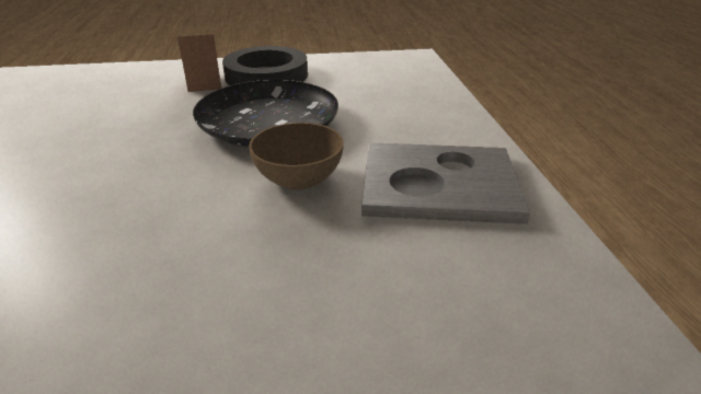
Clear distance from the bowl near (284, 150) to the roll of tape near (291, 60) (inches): 7
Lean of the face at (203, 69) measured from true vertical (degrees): 0
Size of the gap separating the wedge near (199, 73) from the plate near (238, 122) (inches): 2
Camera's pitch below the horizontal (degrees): 34
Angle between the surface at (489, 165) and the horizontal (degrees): 0
